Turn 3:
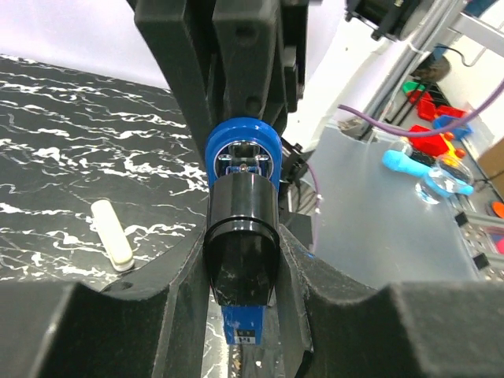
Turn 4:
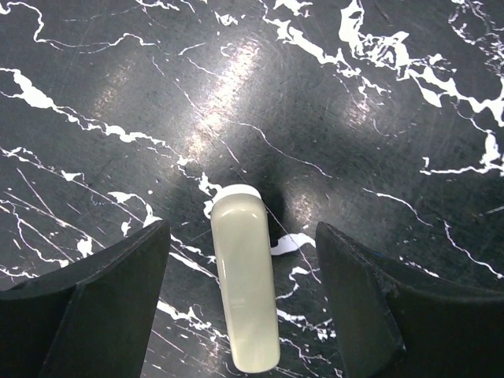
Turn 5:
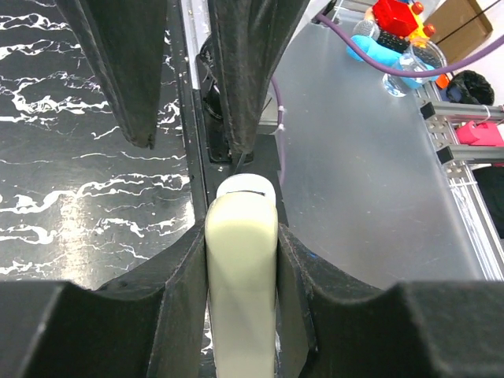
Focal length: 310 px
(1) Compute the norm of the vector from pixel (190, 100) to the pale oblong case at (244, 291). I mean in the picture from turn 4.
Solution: My estimate is 0.115 metres.
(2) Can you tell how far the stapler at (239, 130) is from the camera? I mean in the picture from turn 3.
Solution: I'd say 0.141 metres.
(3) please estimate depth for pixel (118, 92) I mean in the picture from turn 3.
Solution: Roughly 0.693 metres.
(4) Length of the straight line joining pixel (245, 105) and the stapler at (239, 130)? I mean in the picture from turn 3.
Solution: Roughly 0.012 metres.
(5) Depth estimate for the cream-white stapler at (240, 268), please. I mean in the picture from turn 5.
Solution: That's 0.118 metres.
